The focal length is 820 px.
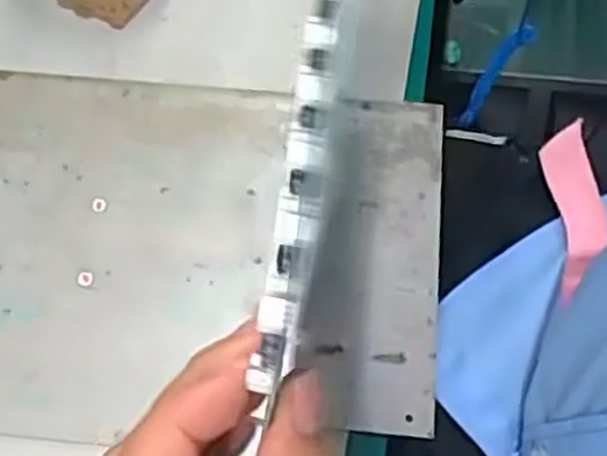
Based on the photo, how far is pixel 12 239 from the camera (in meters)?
0.370

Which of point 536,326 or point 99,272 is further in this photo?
point 536,326

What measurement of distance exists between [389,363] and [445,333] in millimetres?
208

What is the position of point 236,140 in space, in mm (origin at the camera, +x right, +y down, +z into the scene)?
(-32, -42, 390)

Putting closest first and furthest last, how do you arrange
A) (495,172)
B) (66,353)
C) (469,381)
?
(66,353) < (469,381) < (495,172)

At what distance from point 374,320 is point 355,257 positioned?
0.095 feet

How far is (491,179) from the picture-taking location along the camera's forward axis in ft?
2.009

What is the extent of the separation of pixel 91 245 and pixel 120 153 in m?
0.047

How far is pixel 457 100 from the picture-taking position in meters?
0.726

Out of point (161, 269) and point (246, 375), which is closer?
point (246, 375)

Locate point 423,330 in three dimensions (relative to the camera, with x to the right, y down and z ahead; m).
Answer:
(0.051, 0.043, 0.356)

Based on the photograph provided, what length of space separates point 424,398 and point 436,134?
0.404ft

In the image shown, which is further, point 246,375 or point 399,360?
point 399,360

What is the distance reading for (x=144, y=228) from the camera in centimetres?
37.2

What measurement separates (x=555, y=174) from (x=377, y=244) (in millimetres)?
251

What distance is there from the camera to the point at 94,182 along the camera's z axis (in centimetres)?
38.1

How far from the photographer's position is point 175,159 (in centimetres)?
38.4

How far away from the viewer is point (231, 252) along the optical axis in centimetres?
36.9

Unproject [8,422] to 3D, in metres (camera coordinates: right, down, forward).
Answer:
(-0.122, 0.080, 0.342)

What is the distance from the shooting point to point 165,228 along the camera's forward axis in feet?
1.220

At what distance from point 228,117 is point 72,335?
12.4 cm

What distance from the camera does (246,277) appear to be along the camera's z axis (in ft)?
1.198

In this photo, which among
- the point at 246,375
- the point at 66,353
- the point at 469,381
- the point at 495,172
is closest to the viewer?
the point at 246,375
